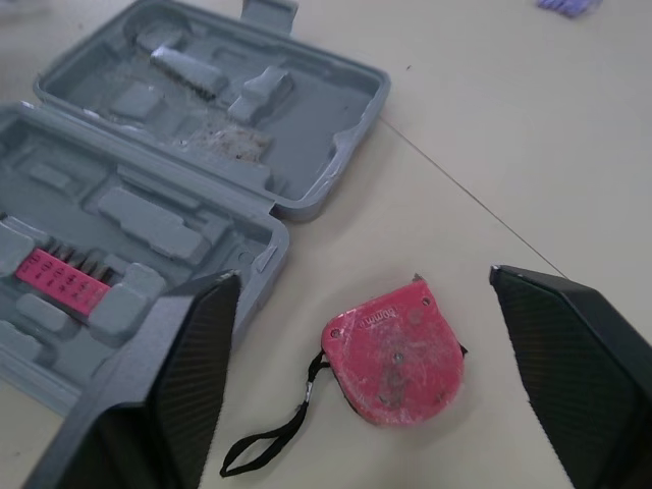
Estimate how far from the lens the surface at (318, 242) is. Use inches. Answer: 9.1
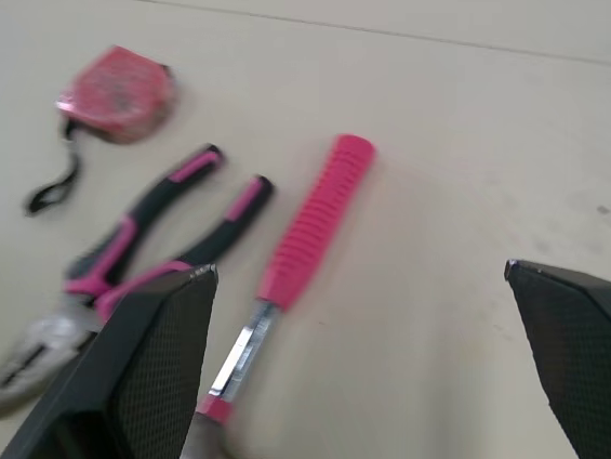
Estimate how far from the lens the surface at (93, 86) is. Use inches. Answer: 10.4
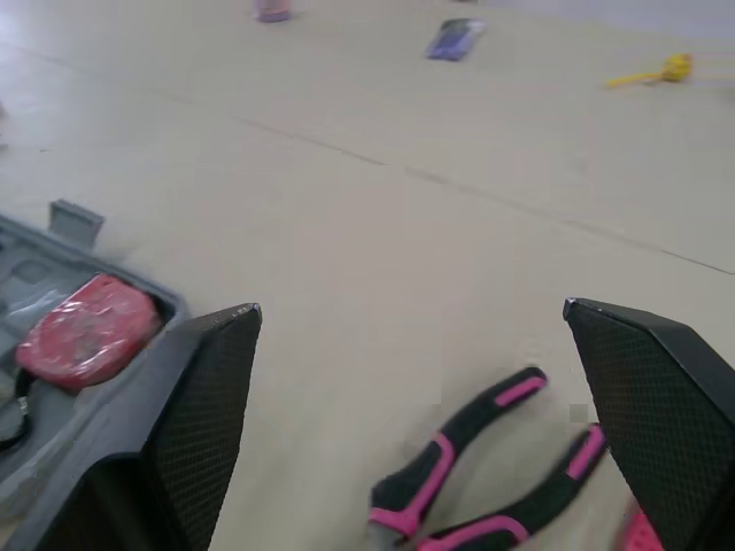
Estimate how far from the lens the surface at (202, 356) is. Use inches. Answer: 2.7
